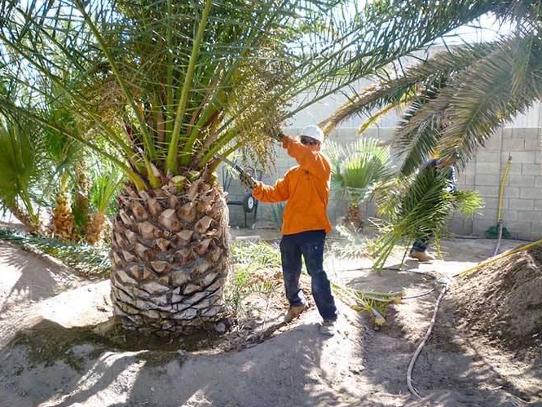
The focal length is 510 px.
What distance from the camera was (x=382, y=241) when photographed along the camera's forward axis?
6.40 meters

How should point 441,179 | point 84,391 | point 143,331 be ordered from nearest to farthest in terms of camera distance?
point 84,391, point 143,331, point 441,179

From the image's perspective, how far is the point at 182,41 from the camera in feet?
11.5

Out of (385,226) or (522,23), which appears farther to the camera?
(385,226)

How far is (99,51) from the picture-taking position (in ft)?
11.7

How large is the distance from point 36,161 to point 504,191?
309 inches

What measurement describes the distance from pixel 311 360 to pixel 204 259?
1108 mm

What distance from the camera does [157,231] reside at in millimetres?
3849

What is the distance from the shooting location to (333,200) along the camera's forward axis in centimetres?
1078

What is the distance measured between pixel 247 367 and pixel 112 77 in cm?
222

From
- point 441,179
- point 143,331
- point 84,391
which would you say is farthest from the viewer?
point 441,179

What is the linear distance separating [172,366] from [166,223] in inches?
40.5

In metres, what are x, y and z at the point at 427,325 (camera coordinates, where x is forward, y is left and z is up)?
(4.57, -1.39, -1.08)

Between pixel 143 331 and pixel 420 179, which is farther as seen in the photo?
pixel 420 179

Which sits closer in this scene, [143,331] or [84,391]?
[84,391]

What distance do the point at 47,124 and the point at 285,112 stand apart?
5.70ft

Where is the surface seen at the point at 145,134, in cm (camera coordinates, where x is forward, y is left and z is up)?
(365, 89, 49)

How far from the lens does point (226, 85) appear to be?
3481 millimetres

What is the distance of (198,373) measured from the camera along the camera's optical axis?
3435mm

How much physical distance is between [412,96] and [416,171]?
98 cm

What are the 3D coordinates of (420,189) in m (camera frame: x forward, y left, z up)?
(6.13, -1.79, 0.17)

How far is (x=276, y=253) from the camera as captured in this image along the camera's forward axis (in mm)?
5946

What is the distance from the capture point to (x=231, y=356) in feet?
12.0
